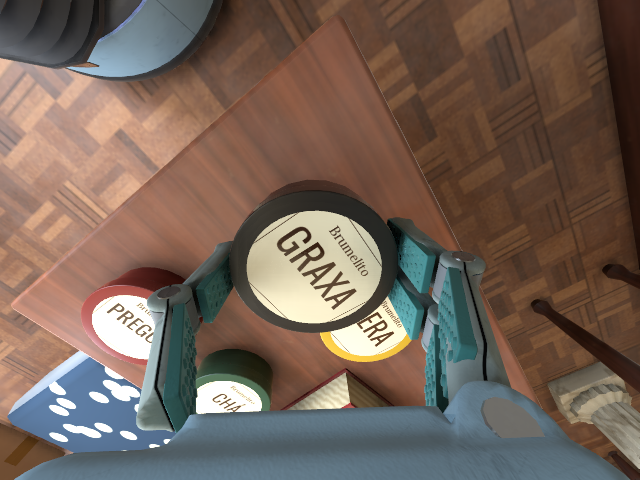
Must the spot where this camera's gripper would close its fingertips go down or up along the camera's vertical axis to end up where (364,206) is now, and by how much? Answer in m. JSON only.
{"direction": "up", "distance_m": 0.028}

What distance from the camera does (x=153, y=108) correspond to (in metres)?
0.554

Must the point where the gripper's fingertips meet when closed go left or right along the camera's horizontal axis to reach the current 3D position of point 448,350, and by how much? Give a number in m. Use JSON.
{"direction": "right", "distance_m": 0.035}

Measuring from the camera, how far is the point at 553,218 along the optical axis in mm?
700

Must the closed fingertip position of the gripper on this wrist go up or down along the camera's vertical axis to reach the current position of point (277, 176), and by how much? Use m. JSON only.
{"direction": "up", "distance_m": 0.060}

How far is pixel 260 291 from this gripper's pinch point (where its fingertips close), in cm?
3.2

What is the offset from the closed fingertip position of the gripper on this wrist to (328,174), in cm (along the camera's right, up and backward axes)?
(1.0, 6.1, -4.1)

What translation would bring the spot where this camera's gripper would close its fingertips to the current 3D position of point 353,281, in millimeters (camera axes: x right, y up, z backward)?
(20, -8, 13)

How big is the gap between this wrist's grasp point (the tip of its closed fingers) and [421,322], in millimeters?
60

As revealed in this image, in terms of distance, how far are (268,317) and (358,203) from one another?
78 mm

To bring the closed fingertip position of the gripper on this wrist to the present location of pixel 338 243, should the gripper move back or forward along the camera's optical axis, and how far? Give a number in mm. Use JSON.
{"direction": "back", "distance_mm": 23}

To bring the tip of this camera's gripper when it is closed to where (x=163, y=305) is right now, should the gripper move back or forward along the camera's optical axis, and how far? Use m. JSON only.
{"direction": "back", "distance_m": 0.047}

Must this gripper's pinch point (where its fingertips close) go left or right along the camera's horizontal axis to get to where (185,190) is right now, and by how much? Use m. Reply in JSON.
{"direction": "left", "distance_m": 0.096}

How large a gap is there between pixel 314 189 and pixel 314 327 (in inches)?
3.07

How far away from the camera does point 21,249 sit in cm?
68.4

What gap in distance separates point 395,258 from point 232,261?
0.078m

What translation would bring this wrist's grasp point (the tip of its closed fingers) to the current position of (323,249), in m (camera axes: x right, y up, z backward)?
(0.005, 0.009, 0.021)

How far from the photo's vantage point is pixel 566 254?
75.2 cm

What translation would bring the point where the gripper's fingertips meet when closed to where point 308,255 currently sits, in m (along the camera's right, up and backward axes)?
(-0.002, 0.006, 0.020)

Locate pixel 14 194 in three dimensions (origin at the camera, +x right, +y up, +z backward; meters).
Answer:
(-0.817, 0.122, -0.621)
